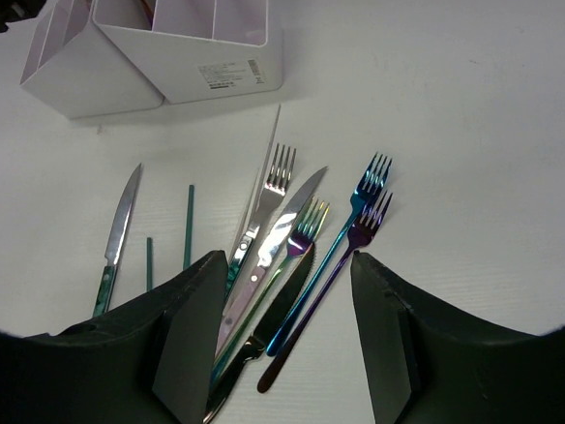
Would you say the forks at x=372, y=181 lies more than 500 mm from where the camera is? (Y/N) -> N.
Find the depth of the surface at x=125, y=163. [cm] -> Roughly 44.8 cm.
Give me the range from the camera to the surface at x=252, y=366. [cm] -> Close to 34.4 cm.
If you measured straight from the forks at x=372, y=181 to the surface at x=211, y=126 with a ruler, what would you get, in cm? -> roughly 19.5 cm
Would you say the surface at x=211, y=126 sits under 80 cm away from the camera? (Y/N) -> Y.
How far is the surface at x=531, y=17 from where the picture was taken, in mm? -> Roughly 386 mm.
